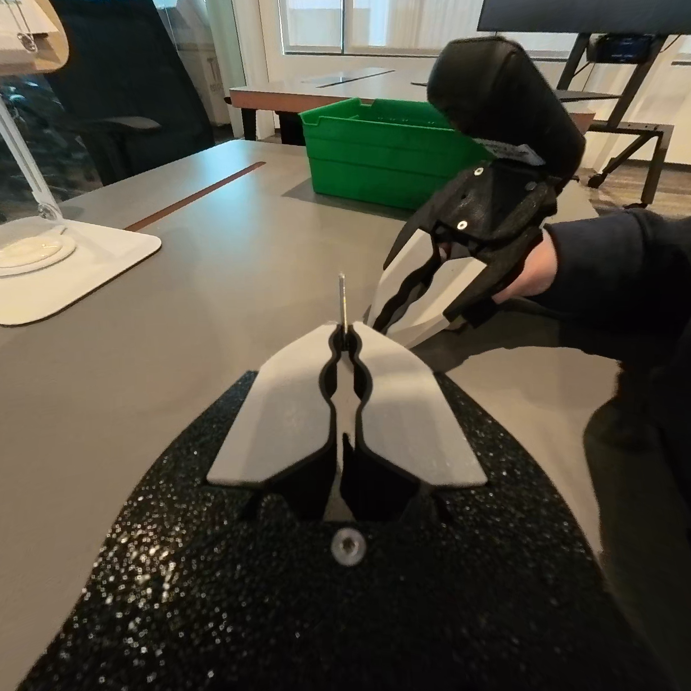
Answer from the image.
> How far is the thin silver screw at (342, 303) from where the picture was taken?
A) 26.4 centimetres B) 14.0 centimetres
B
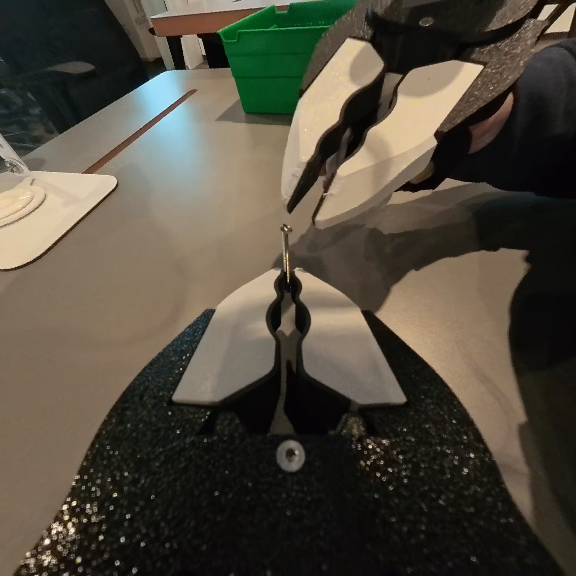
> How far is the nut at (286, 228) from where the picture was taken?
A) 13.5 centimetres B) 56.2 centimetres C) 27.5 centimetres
A
